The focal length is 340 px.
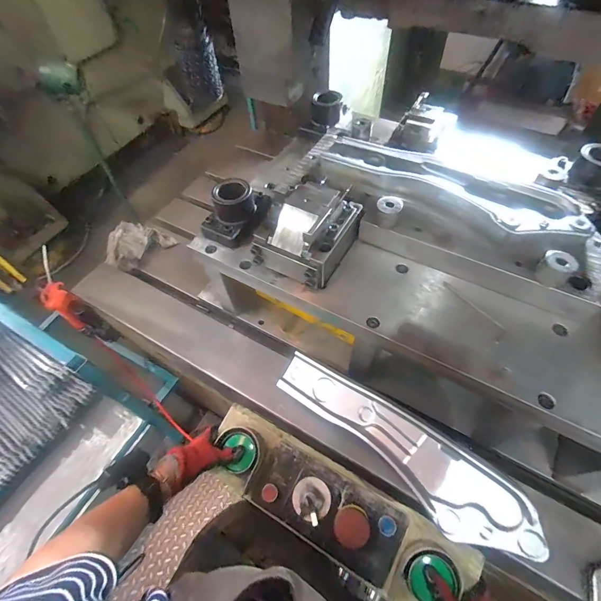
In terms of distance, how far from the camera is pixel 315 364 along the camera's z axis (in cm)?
62.2

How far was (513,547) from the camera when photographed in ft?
1.465

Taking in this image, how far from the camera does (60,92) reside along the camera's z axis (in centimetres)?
183.2

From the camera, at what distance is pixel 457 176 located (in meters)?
0.590

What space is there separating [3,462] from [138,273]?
2.165 ft

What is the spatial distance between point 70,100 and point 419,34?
2.025 metres

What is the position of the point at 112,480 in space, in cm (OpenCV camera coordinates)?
(-27.4, 26.2, 49.2)

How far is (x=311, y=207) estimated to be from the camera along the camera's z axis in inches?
20.07

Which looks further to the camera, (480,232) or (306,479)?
(306,479)

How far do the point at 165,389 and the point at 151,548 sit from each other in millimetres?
522

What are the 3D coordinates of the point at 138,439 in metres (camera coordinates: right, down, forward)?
(-0.512, 0.440, 1.066)

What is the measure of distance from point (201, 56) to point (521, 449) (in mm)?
756

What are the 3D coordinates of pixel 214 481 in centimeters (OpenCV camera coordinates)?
(-20.2, 42.2, 78.9)

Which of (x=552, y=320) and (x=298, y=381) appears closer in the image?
(x=552, y=320)

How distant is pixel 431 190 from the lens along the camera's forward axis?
0.567m

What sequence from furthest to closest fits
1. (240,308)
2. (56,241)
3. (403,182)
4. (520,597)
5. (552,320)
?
(56,241)
(520,597)
(240,308)
(403,182)
(552,320)

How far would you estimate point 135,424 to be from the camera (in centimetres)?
107.9

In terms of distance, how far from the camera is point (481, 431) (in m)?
0.570

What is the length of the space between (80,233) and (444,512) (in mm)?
2813

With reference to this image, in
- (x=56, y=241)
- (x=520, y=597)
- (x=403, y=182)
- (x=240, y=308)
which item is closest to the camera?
(x=403, y=182)

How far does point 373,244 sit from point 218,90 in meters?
0.330

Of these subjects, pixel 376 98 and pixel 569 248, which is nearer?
pixel 569 248

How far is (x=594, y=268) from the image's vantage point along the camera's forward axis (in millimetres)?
494
